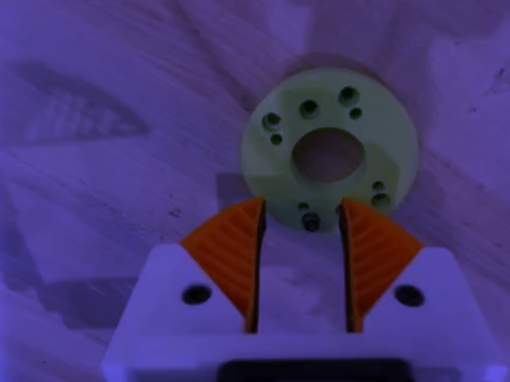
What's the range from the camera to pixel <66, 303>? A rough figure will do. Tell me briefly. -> 0.28 meters, roughly.
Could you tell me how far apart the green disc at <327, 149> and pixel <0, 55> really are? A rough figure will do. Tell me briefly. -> Around 0.17 meters, point to point.
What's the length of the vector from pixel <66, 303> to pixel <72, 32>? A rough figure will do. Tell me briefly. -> Around 0.18 meters, point to point.
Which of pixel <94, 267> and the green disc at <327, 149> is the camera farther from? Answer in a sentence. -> Pixel <94, 267> is farther.
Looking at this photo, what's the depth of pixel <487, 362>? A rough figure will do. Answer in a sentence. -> Pixel <487, 362> sits about 0.09 meters away.
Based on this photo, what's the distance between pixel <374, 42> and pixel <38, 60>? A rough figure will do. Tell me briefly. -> Around 0.16 meters, point to point.
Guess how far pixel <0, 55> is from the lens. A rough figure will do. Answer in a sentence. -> Its depth is about 0.20 meters.
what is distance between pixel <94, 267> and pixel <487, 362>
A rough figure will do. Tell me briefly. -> Roughly 0.23 meters.
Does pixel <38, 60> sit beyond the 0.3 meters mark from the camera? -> no
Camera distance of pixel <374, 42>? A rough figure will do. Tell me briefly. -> Approximately 0.17 meters.
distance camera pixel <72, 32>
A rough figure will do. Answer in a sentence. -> I'd estimate 0.19 meters.
